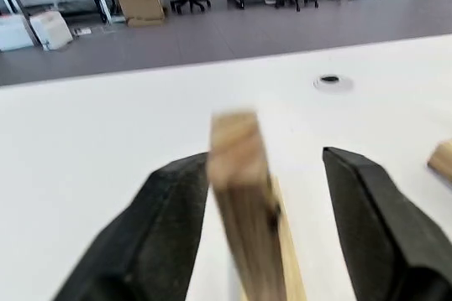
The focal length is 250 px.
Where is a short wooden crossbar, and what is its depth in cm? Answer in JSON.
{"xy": [243, 184], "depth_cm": 6.4}
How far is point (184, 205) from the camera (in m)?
0.074
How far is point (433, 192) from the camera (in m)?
0.234
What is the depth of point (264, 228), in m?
0.072
